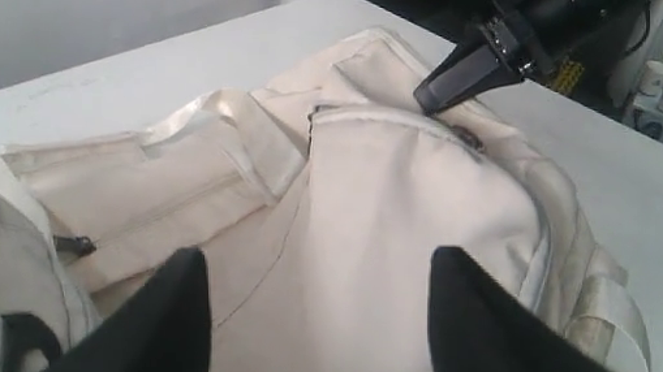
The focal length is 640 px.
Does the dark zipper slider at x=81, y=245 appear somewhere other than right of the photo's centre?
yes
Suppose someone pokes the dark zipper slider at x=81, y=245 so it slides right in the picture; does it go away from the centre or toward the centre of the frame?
toward the centre
